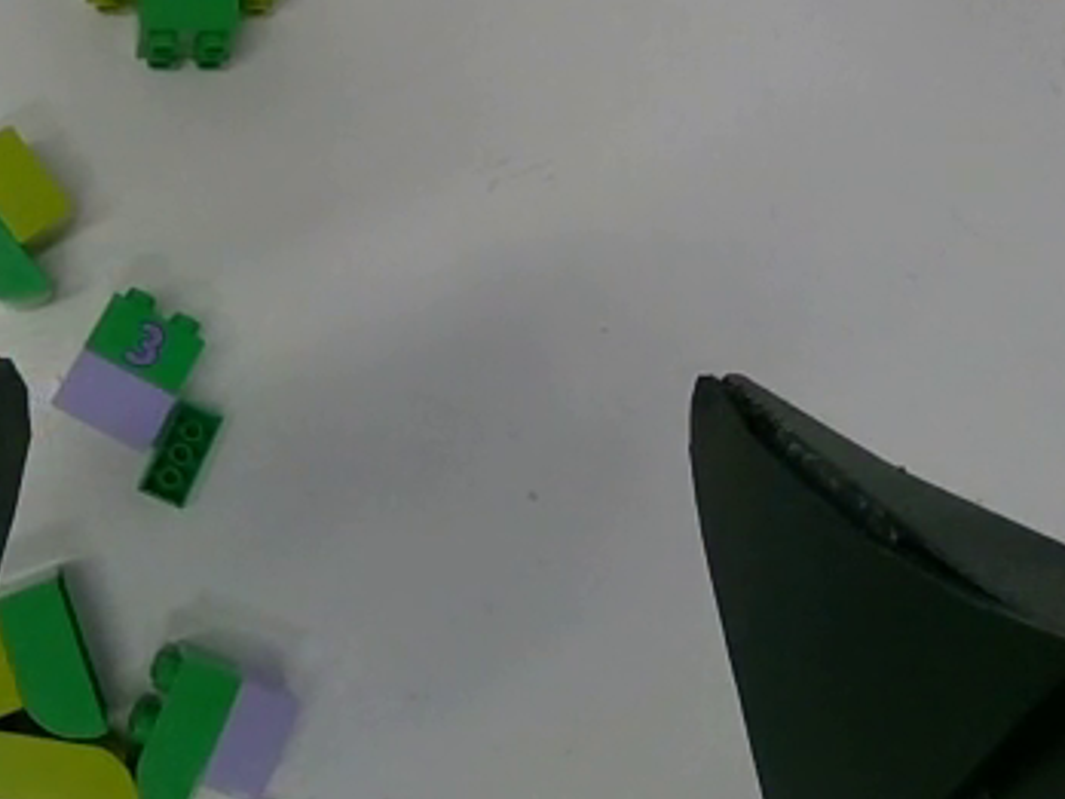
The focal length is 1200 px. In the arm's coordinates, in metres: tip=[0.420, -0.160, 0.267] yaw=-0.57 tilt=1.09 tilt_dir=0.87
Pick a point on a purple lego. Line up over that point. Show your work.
Purple lego: pixel (261, 723)
Spot straight below the gripper: (201, 443)
Offset right in the picture ≈ 0.020 m
Offset up in the picture ≈ -0.082 m
Picture right, in the arm's axes = (cos(yaw), sin(yaw)) = (cos(-0.57), sin(-0.57)) = (0.842, -0.540)
Picture up, in the arm's axes = (-sin(yaw), cos(yaw)) = (0.540, 0.842)
Move = offset right × picture right + offset up × picture up = 0.020 × (0.842, -0.540) + (-0.082) × (0.540, 0.842) = (-0.027, -0.080) m
Goal = tip + move = (0.420, -0.160) + (-0.027, -0.080) = (0.393, -0.240) m
Distance to move = √((-0.027)² + (-0.080)²) = 0.084 m
Lined up already (within 0.02 m)? 0.084 ≥ 0.02, so no
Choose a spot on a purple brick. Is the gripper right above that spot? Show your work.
Purple brick: pixel (105, 396)
Spot straight below the gripper: (201, 443)
Offset right in the picture ≈ -0.031 m
Offset up in the picture ≈ 0.012 m
Picture right, in the arm's axes = (cos(yaw), sin(yaw)) = (cos(-0.57), sin(-0.57)) = (0.842, -0.540)
Picture up, in the arm's axes = (-sin(yaw), cos(yaw)) = (0.540, 0.842)
Move = offset right × picture right + offset up × picture up = -0.031 × (0.842, -0.540) + 0.012 × (0.540, 0.842) = (-0.020, 0.027) m
Goal = tip + move = (0.420, -0.160) + (-0.020, 0.027) = (0.400, -0.133) m
Distance to move = √((-0.020)² + 0.027²) = 0.034 m
Lined up (within 0.02 m)? 0.034 ≥ 0.02, so no
